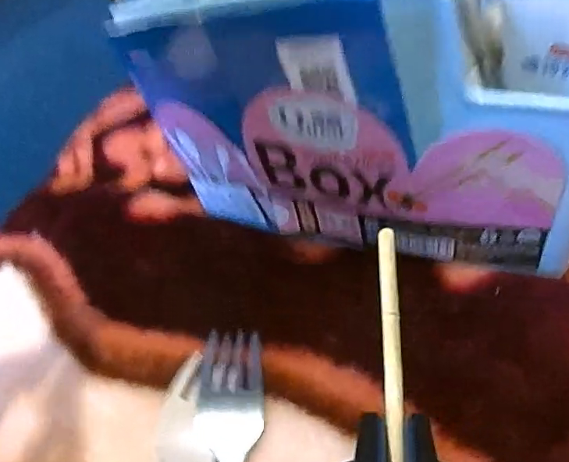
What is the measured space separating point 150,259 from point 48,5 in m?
0.488

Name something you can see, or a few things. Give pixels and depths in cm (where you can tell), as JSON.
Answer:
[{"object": "wooden chopstick", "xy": [389, 312]}, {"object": "spoon", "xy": [175, 429], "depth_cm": 15.8}, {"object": "fork", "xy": [233, 390], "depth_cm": 16.4}, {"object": "box", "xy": [389, 94], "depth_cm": 13.0}]

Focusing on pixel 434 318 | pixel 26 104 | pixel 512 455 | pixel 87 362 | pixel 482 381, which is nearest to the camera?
pixel 512 455

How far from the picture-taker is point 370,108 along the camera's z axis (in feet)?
0.451

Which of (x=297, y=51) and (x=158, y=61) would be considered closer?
(x=297, y=51)

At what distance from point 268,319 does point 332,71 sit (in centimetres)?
9.8

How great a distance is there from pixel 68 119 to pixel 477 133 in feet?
2.023

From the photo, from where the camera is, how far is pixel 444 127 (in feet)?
0.443

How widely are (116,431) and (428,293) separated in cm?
13.5

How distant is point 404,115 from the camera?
13.4cm

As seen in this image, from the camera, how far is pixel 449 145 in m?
0.139

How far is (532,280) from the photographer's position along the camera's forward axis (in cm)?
16.1

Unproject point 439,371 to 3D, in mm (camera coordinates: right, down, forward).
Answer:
(51, 47, 148)

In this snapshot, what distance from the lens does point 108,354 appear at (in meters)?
0.199

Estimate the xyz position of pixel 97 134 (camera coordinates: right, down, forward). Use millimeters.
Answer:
(-155, -82, 369)

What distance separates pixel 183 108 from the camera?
18.4 centimetres

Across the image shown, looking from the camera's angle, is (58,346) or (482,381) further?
(58,346)

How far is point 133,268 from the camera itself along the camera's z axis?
0.764ft
